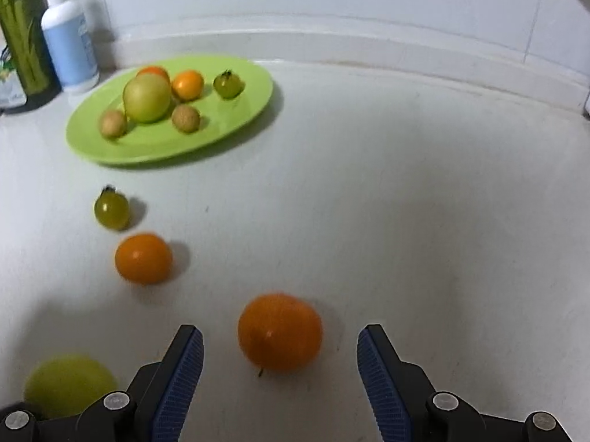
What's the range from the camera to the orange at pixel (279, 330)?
The orange at pixel (279, 330) sits about 15.0cm away.
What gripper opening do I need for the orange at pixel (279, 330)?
I'd estimate 3.9cm.
